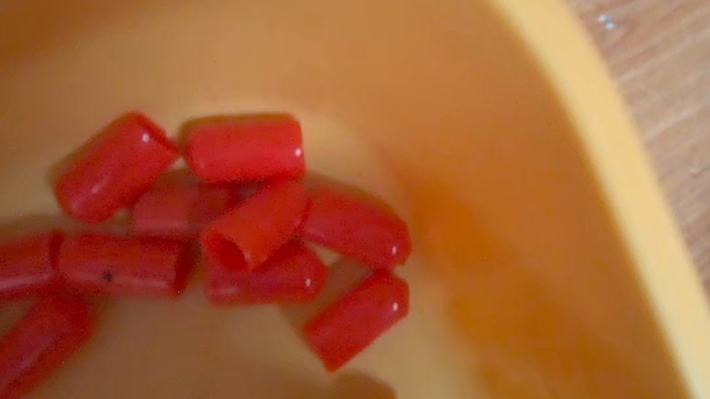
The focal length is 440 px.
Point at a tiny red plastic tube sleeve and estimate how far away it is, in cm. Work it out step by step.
Pixel: (131, 154)
Opposite edges: (69, 215), (158, 126)
Size in pixels = √((158 - 69)² + (215 - 126)²) = 126 px
Physical size ≈ 2.3 cm
Depth = focal length · physical size / size in pixels = 440 · 2.3 / 126 = 8.0 cm
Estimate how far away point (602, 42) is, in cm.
11.5
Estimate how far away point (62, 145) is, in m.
0.085
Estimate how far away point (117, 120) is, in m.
0.086
